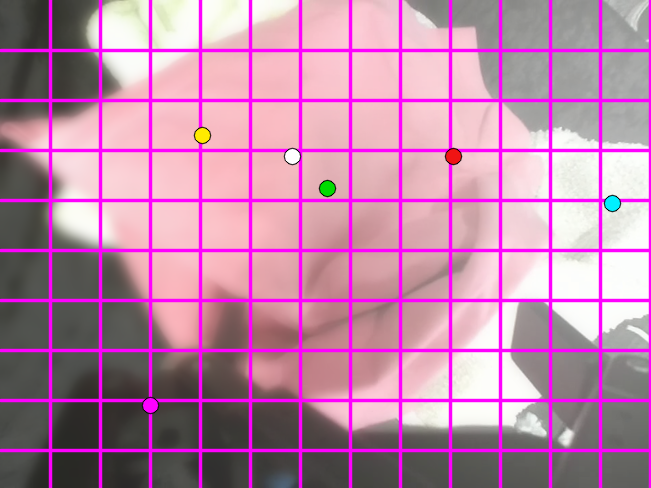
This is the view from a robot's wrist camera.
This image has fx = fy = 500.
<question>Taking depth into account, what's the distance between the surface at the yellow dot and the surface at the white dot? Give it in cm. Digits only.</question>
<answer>3.7</answer>
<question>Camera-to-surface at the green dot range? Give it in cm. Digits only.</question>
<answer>20.5</answer>
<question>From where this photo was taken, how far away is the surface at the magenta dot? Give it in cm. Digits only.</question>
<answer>10.7</answer>
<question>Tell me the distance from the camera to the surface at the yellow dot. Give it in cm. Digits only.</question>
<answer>19.3</answer>
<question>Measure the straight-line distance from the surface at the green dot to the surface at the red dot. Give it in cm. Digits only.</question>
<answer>6.8</answer>
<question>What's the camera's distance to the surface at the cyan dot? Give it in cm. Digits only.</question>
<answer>27.4</answer>
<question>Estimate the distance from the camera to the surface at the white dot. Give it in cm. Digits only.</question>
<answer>19.9</answer>
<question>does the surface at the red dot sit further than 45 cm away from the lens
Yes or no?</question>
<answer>No</answer>
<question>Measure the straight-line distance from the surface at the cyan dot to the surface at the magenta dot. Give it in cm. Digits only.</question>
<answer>25.9</answer>
